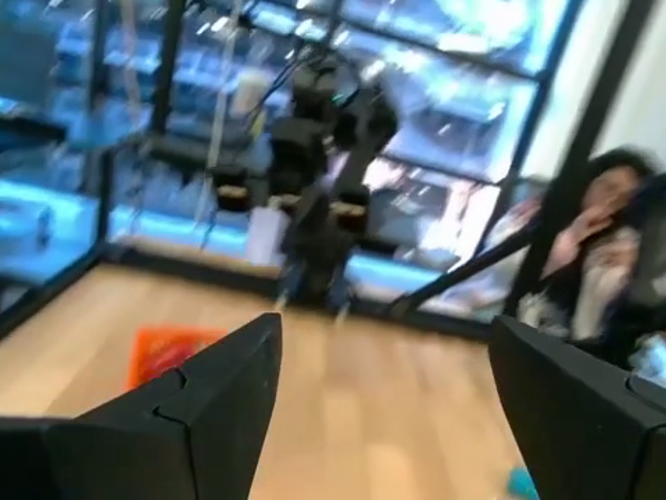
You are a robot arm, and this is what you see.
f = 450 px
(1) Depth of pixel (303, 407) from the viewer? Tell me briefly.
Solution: The camera is separated from pixel (303, 407) by 54.6 centimetres.
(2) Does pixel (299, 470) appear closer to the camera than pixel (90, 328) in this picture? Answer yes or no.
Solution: yes
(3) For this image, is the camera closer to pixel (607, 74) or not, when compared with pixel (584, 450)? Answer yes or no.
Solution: no
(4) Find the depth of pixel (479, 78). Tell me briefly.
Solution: Pixel (479, 78) appears at a camera distance of 338.9 centimetres.
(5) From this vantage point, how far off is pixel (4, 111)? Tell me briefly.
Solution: The range from the camera to pixel (4, 111) is 172.5 centimetres.
